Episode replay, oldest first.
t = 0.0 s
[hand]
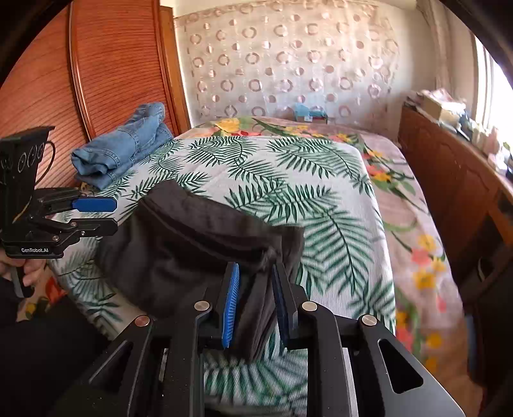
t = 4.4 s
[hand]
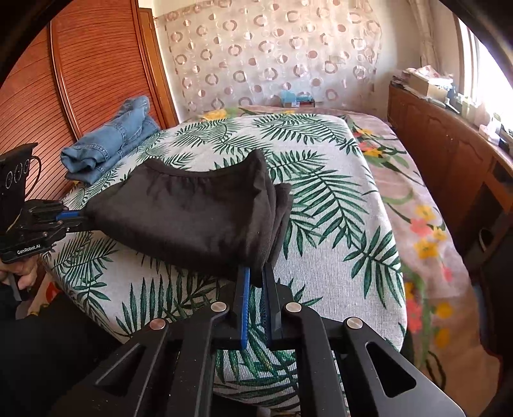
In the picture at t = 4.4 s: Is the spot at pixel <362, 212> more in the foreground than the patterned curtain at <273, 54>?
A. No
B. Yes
B
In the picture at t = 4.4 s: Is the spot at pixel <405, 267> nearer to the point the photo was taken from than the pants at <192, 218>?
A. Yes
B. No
B
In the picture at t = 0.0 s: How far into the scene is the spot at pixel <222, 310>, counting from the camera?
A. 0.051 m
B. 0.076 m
B
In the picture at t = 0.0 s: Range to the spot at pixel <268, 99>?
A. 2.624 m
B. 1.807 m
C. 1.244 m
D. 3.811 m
B
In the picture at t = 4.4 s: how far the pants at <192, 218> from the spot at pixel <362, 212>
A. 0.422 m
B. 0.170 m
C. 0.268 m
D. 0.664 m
B
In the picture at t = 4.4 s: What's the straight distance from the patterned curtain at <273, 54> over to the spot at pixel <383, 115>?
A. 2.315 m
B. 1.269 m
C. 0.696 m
B
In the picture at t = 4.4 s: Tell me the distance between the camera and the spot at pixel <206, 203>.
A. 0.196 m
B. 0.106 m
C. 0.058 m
A
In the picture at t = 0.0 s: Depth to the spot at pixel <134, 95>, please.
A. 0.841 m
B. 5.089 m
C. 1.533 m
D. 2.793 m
A
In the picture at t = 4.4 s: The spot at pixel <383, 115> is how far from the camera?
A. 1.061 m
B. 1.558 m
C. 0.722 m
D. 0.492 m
B
